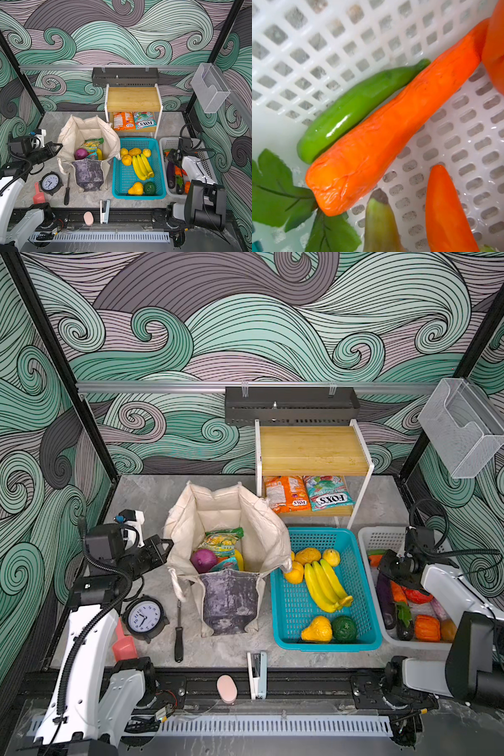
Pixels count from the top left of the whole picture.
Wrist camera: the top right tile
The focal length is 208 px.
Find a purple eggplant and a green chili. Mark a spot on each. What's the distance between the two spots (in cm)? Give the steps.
Purple eggplant: pixel (382, 246), depth ~ 8.0 cm
Green chili: pixel (356, 106), depth ~ 12.3 cm
Gap in the image plane ~ 6.0 cm
Depth gap = 12.3 - 8.0 = 4.3 cm
Distance = sqrt(gap in the image plane**2 + depth gap**2) = sqrt(6.0**2 + 4.3**2) = 7.4 cm
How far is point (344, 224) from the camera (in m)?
0.145
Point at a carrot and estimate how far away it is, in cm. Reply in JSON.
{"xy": [395, 126], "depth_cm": 11.5}
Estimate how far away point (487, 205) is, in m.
0.132
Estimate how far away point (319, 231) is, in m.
0.125
